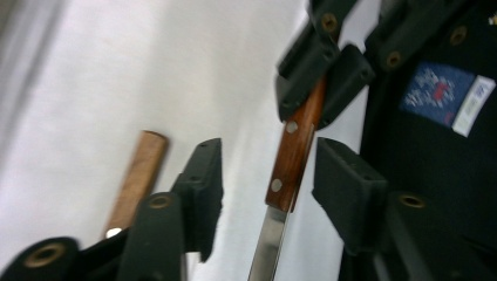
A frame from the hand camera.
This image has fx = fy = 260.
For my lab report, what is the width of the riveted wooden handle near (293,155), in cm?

1.4 centimetres

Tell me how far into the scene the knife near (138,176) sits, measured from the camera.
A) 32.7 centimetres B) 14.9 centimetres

B) 14.9 centimetres

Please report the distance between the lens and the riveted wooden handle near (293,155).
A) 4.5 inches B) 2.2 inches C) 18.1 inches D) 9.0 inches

A) 4.5 inches

